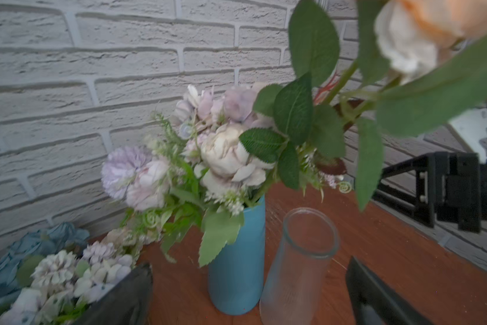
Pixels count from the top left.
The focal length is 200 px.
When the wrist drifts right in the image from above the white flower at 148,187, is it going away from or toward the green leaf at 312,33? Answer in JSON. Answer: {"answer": "toward"}
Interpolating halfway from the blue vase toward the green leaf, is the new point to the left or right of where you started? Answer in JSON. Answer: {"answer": "right"}
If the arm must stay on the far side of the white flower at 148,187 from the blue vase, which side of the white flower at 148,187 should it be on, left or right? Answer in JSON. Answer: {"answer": "left"}
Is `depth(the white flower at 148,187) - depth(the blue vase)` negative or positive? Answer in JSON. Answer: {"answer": "negative"}
